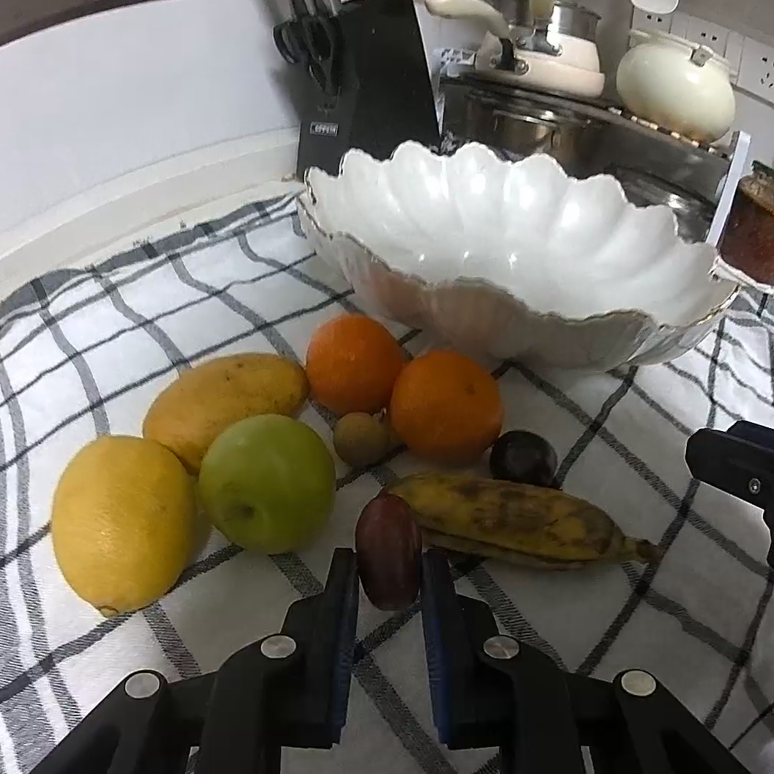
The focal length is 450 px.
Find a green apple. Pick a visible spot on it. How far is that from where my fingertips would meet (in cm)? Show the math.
Where the fingertips would meet: at (387, 566), depth ≈ 13.1 cm
Green apple: at (269, 474), depth ≈ 14.1 cm
Ahead = object depth - fingertip depth = 14.1 - 13.1 = 1.0 cm
Right of the fingertips ≈ -3.8 cm
Down from the fingertips ≈ -2.6 cm
Straight-line distance = √(ahead² + right² + down²) = √(1.0² + (-3.8)² + (-2.6)²) = 4.7 cm
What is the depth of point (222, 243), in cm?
32.4
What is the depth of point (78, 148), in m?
0.278
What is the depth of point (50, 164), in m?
0.267
